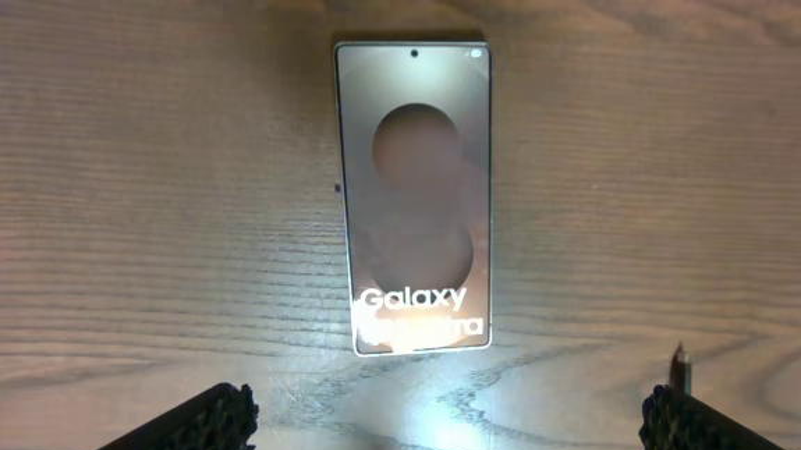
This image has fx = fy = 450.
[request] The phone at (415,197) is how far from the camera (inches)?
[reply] 9.3 in from the camera.
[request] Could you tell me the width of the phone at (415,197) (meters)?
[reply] 0.076 m
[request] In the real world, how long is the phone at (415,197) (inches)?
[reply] 6.4 in, roughly.
